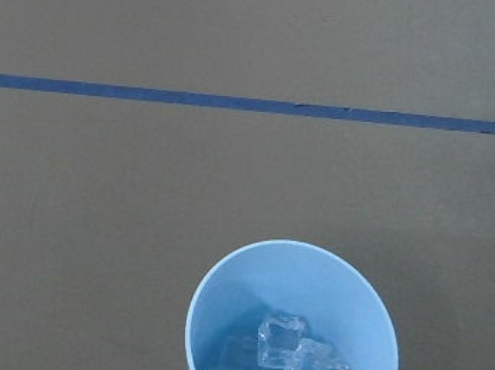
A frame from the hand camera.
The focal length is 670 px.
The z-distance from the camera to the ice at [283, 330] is 29.0 centimeters.
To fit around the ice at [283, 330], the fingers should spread 1.7 centimeters.
